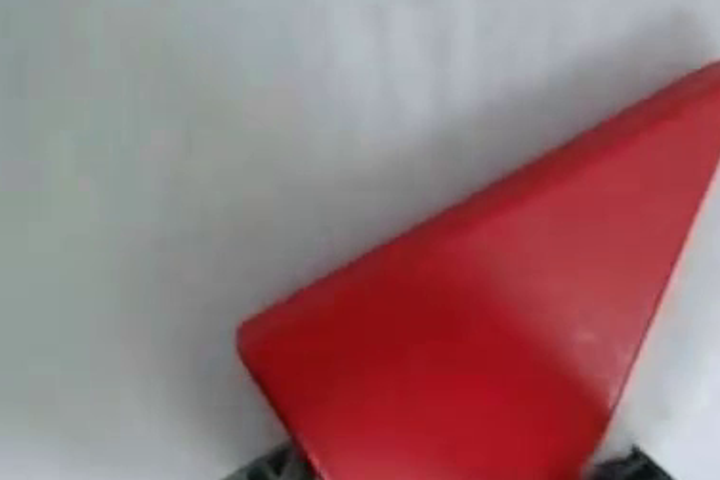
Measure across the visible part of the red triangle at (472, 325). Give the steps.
Real size ≈ 4.2 cm
Opposite edges: (342, 270), (621, 389)
Size in the image = √((621 − 342)² + (389 − 270)²) = 303 px
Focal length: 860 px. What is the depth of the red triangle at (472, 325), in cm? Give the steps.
Distance = focal length × real size / size in the image = 860 × 4.2 / 303 = 11.9 cm
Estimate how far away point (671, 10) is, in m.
0.11
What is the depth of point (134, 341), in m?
0.12
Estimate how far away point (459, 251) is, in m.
0.11
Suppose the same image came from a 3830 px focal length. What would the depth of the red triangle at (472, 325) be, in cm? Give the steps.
Distance = focal length × real size / size in the image = 3830 × 4.2 / 303 = 53.1 cm
